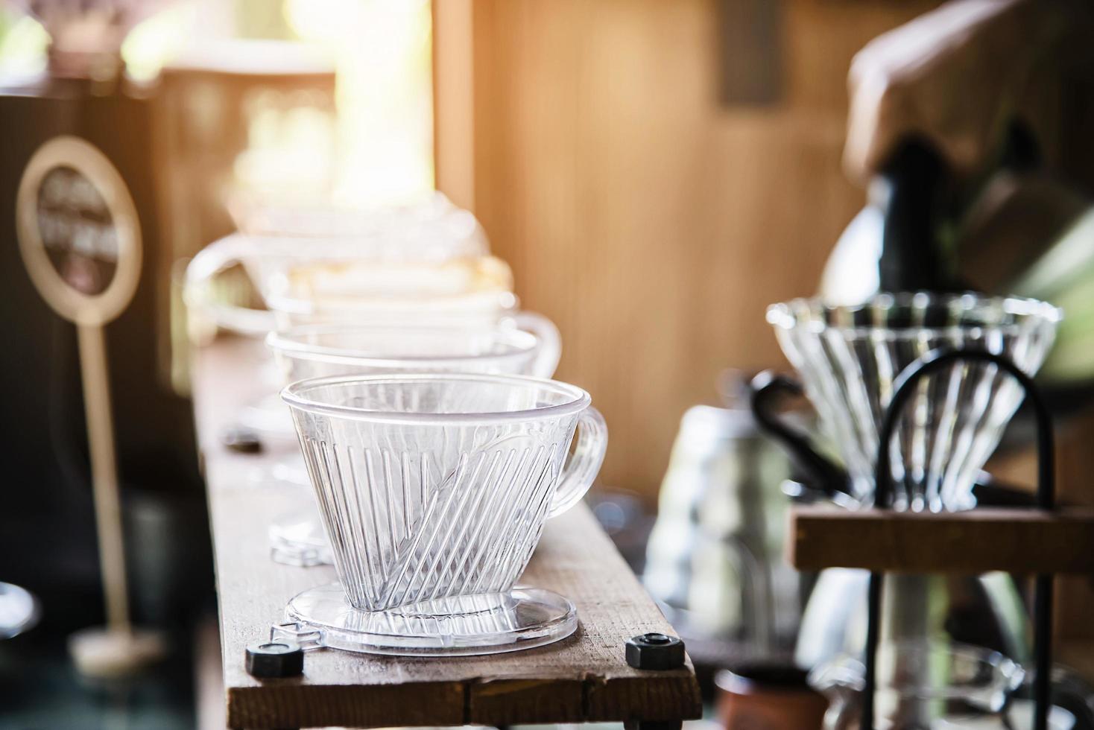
The clear plastic coffee dripper @ column 440, row 508 width (inches)? Number only. -> 4.6
How big is the white plastic rim @ column 502, row 381 along its longest side (inches)? Number only. -> 4.4
Tell me the distance between the clear plastic coffee dripper @ column 440, row 508 and the coffee dripper base @ column 432, row 622. [inches] Number only. -> 1.7
How far does the camera sit from the coffee dripper base @ column 432, row 622 (inches)? Number only. -> 28.8
wondering how long the coffee dripper base @ column 432, row 622 is
[inches] Number only. -> 4.3
